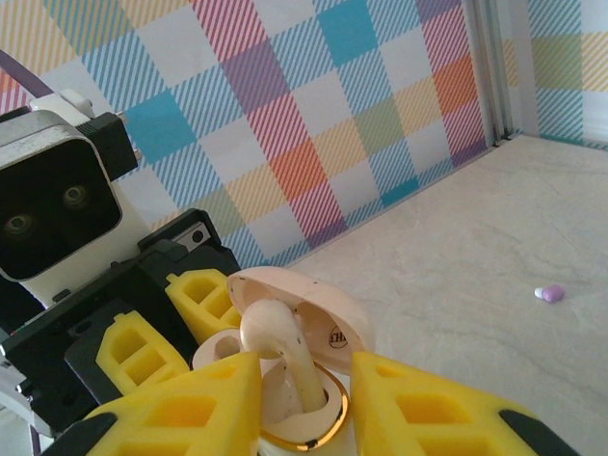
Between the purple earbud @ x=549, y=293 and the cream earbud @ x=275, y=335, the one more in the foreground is the cream earbud.
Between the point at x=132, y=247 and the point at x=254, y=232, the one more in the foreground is the point at x=132, y=247.
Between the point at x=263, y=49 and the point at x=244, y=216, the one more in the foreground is the point at x=263, y=49.
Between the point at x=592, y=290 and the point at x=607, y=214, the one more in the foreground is the point at x=592, y=290.
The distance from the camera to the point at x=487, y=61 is 28.1 inches.
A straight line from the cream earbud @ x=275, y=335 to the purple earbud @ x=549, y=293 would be 16.5 inches long.
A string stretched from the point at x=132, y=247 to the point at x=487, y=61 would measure 30.0 inches.
